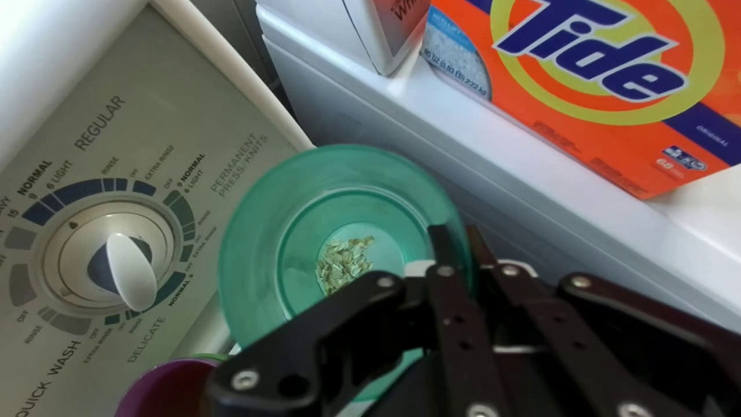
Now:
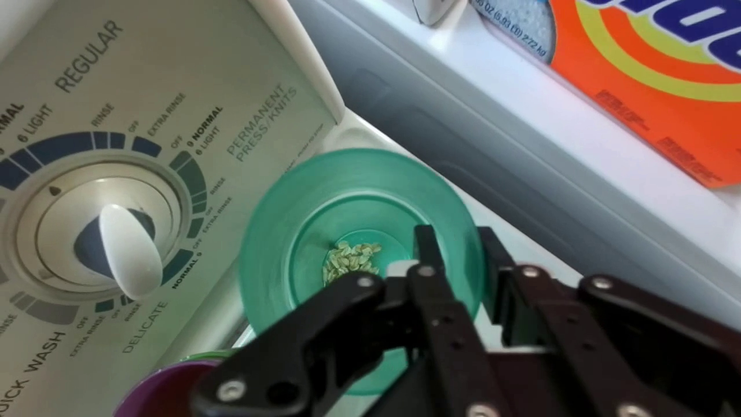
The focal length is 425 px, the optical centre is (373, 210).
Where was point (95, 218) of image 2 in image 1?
[103, 244]
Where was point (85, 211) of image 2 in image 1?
[96, 240]
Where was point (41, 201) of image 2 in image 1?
[63, 233]
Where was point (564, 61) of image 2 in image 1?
[501, 99]
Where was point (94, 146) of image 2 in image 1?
[103, 189]
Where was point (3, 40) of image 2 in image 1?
[38, 116]
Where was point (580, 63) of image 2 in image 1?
[514, 99]
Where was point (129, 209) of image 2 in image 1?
[131, 237]
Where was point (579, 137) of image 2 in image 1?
[523, 162]
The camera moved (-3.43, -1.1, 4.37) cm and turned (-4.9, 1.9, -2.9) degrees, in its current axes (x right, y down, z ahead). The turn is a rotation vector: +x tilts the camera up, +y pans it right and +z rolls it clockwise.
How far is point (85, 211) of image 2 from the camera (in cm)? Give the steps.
In image 1: (96, 240)
Lens distortion: small
Corrected for the turn = (96, 240) rotated by (4.9, -1.9, 2.9) degrees = (75, 189)
Disparity in y = 189 - 211 = -22 px
Pixels from centre = 189 - 210 = -21 px
Depth = (focal length * move down - pixels from centre * move ahead) / disparity = (425 * (-1.1) - (-21) * 4.37) / (-22) = (-467.5 - (-91.77)) / (-22) = -375.73 / (-22) = 17.1 cm
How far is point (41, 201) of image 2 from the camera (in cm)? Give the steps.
In image 1: (63, 233)
Lens distortion: small
Corrected for the turn = (63, 233) rotated by (4.9, -1.9, 2.9) degrees = (41, 180)
Disparity in y = 180 - 201 = -21 px
Pixels from centre = 180 - 210 = -30 px
Depth = (focal length * move down - pixels from centre * move ahead) / disparity = (425 * (-1.1) - (-30) * 4.37) / (-21) = (-467.5 - (-131.1)) / (-21) = -336.4 / (-21) = 16.0 cm
